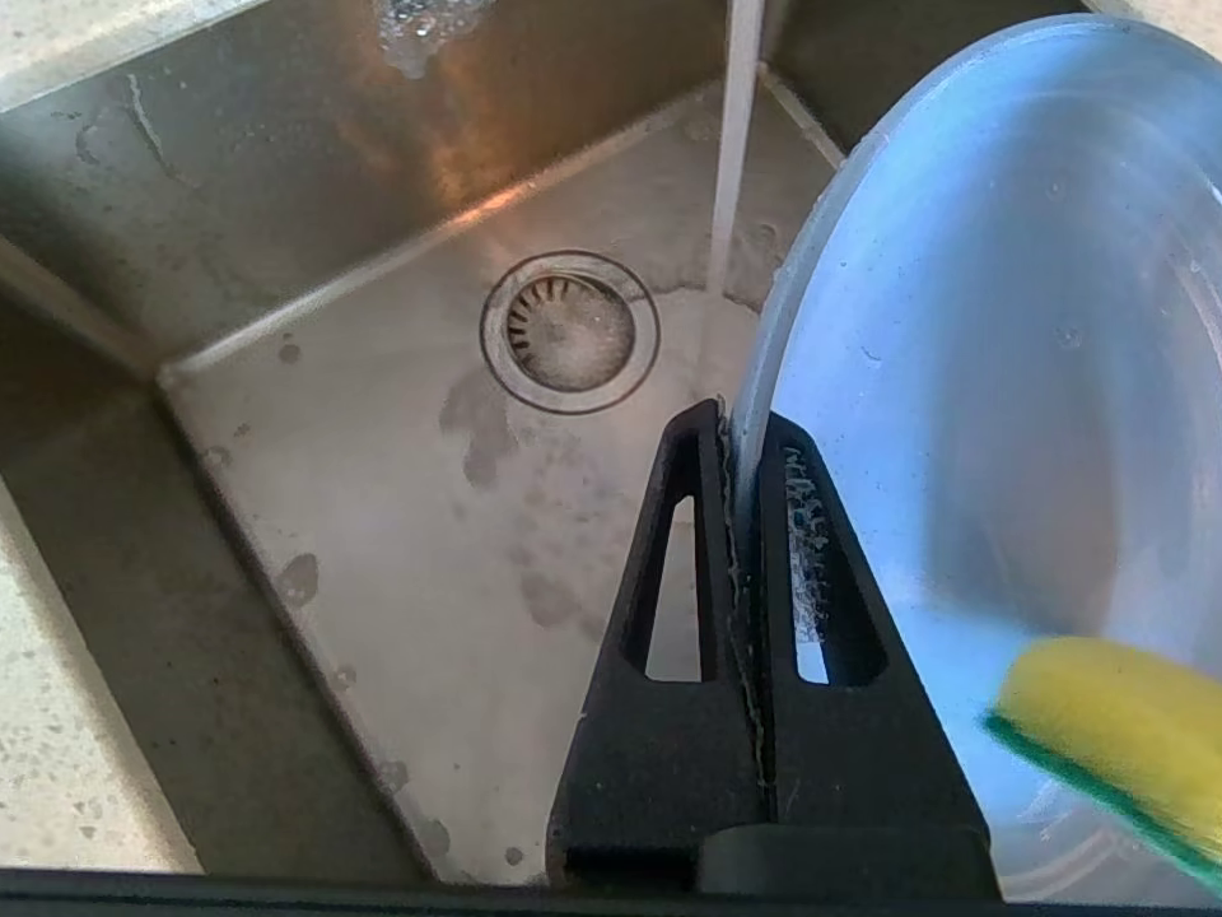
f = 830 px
Q: Give your best guess for how wide the drain seen at (568, 320) is. Measure in meters.
A: 0.116 m
Q: Work out how far the drain seen at (568, 320) is from the camera's viewpoint. Measure in meters.
A: 0.546 m
